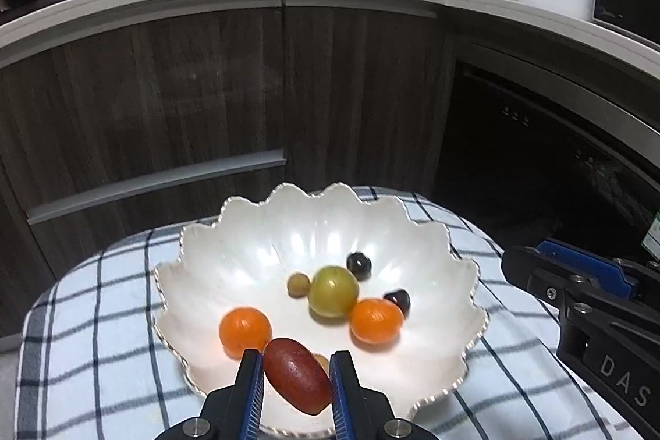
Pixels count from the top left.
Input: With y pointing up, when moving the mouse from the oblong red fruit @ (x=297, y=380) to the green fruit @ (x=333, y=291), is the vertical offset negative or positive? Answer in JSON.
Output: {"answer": "positive"}
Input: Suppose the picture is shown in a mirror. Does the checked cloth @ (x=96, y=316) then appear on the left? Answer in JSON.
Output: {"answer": "no"}
